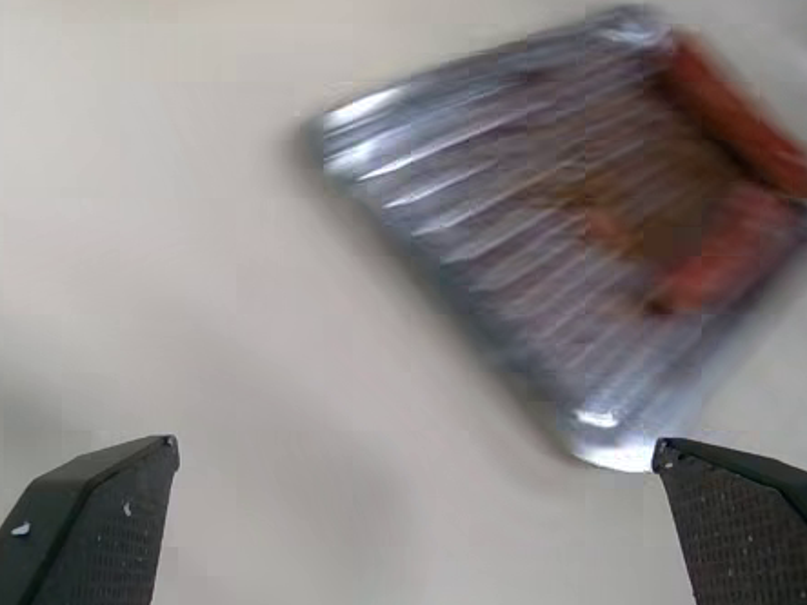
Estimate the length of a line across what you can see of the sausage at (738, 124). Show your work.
Real size ~ 2.1 cm
Edge pixels: (722, 140), (757, 107)
Size in pixels = sqrt((757 - 722)**2 + (140 - 107)**2) = 48 px
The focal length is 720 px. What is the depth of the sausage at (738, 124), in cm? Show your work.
Distance = focal length * real size / size in pixels = 720 * 2.1 / 48 = 31.5 cm
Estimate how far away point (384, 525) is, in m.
0.165
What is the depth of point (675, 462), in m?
0.097
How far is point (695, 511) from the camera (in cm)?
9.2
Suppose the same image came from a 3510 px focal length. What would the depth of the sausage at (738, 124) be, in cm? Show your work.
Distance = focal length * real size / size in pixels = 3510 * 2.1 / 48 = 153.6 cm
